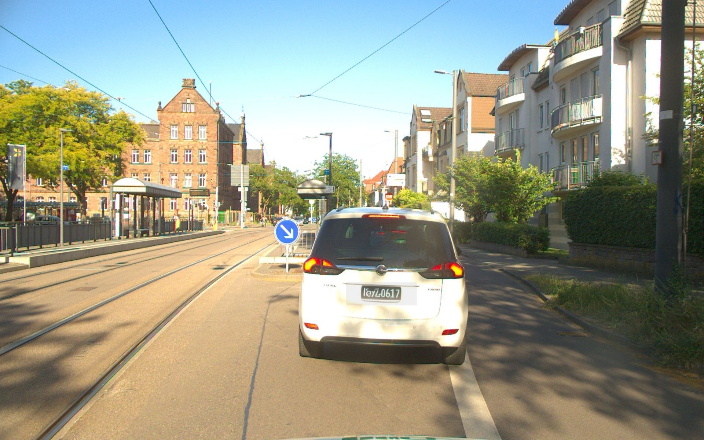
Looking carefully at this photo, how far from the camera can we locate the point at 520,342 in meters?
7.71

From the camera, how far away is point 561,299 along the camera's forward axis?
36.0ft

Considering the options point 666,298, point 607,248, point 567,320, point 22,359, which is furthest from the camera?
point 607,248

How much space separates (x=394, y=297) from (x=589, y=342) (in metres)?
3.46

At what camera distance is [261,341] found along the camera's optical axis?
23.7ft

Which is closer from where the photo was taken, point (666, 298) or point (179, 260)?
point (666, 298)

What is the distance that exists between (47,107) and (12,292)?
45.5 meters

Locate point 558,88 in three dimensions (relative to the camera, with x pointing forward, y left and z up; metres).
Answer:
(30.52, -10.35, 6.29)

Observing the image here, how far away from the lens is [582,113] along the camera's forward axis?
26700 millimetres

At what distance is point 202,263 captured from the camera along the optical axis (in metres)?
19.4

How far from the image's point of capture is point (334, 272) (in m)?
5.88

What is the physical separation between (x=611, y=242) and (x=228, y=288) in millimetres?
10888

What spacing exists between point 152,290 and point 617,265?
39.8ft

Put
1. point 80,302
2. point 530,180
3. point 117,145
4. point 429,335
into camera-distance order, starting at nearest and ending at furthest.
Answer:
point 429,335
point 80,302
point 530,180
point 117,145

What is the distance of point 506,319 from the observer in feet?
30.9

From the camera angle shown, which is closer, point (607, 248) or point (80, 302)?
point (80, 302)

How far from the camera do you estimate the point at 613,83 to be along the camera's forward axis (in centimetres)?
2498

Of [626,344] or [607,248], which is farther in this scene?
[607,248]

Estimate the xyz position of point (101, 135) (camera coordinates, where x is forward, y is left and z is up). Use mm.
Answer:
(53896, 23339, 7066)

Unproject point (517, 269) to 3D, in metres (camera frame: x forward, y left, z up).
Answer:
(17.73, -4.79, -1.52)

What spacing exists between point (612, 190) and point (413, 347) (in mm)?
11766

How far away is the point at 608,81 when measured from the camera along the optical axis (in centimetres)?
2525

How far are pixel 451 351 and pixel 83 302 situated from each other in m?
7.33
